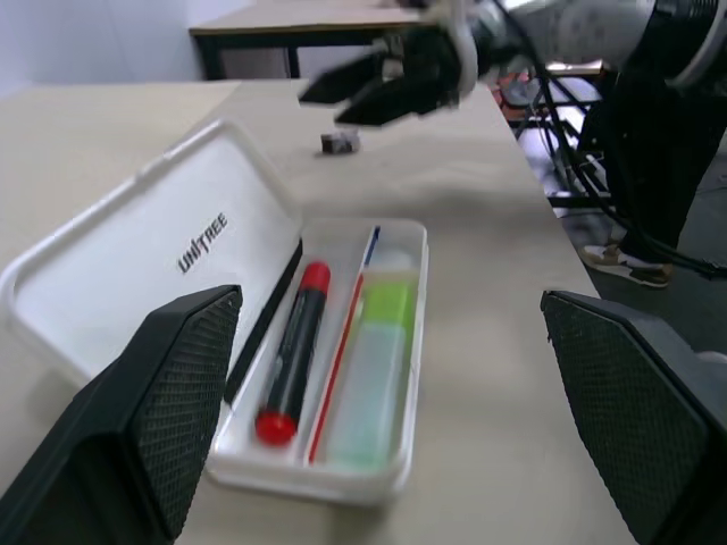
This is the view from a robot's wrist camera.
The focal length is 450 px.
Prompt: For this photo, is point x=222, y=195 or point x=579, y=352 closer to the camera?
Options: point x=222, y=195 | point x=579, y=352
Response: point x=579, y=352

Prompt: 0.4m — is point x=426, y=55 closer than that to the camera?
Options: Yes | No
Response: Yes

Prompt: Depth difference? point x=475, y=300 vs. point x=386, y=388.
Options: 0.054m | 0.343m | 0.100m | 0.185m
Response: 0.054m

Prompt: Depth of point x=278, y=184 from the viewer?
Options: 0.297m | 0.141m | 0.626m
Response: 0.297m

Prompt: Work out how far point x=501, y=333 is from the camera's viewpoint.
Options: 0.371m | 0.240m
Response: 0.240m

Prompt: Distance, point x=501, y=333 to point x=426, y=55?
Options: 0.042m | 0.088m | 0.020m | 0.187m
Response: 0.187m

Prompt: If you measured straight from point x=386, y=388 to point x=579, y=352 with a ruler, what would you get?
Options: 0.228m | 0.133m
Response: 0.133m

Prompt: In the actual world, point x=222, y=195 is how far from point x=475, y=300?
Options: 0.057m | 0.094m | 0.155m
Response: 0.155m

